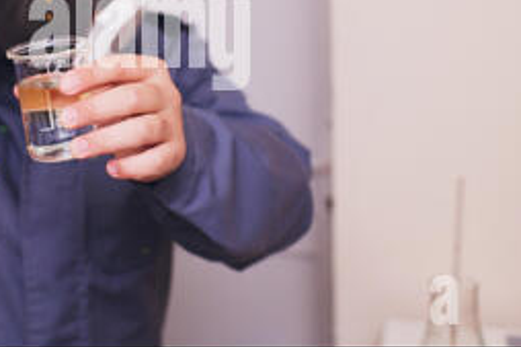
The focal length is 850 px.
Input: How far does the camera sit from the glass beaker near <48, 93>? Answer in millimeters.
Output: Around 660 millimeters.
Input: Give an estimate of the overall length of the glass beaker near <48, 93>. Answer in millimeters.
Output: Probably 96 millimeters.
